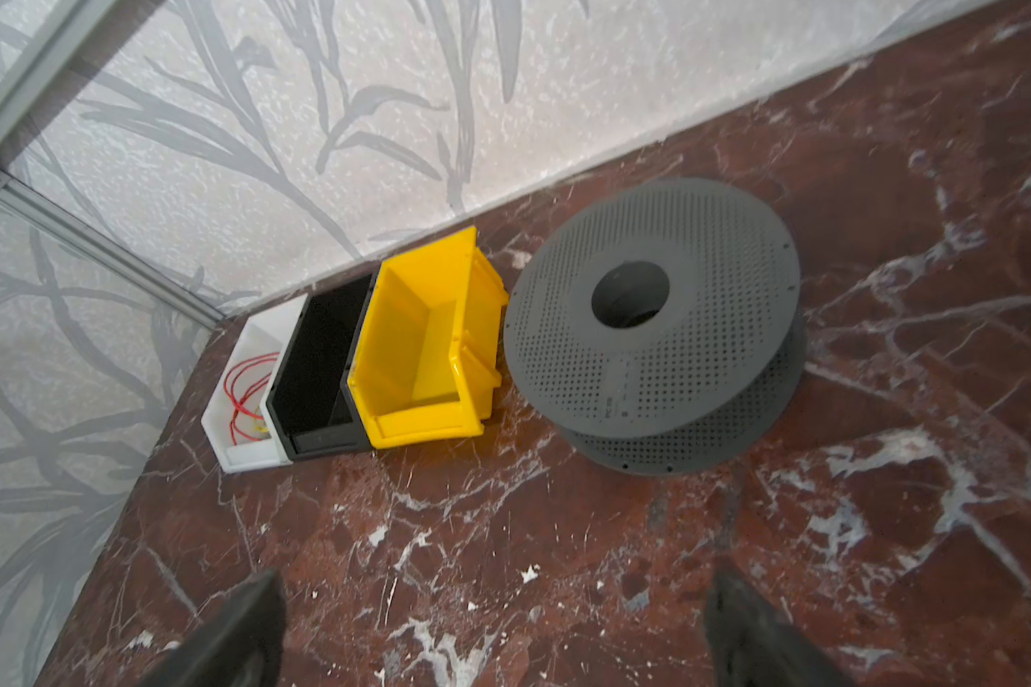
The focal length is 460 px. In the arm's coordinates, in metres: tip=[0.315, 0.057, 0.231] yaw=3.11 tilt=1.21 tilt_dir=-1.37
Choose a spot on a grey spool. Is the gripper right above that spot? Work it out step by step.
Grey spool: pixel (701, 367)
Spot straight below the gripper: (714, 667)
Offset right in the image ~ 0.045 m, ignoring height (the point only appears left of the landing spot because of the viewpoint)
Offset up in the image ~ 0.129 m
Image right, in the arm's axes = (cos(yaw), sin(yaw)) = (cos(3.11), sin(3.11)) = (-1.000, 0.032)
Image up, in the arm's axes = (-sin(yaw), cos(yaw)) = (-0.032, -1.000)
Move = offset right * image right + offset up * image up = 0.045 * (-1.000, 0.032) + 0.129 * (-0.032, -1.000) = (-0.049, -0.128) m
Target = tip + move = (0.315, 0.057) + (-0.049, -0.128) = (0.266, -0.071) m
Length of the move = sqrt((-0.049)**2 + (-0.128)**2) = 0.137 m
Lined up (within 0.02 m)? 0.137 >= 0.02, so no
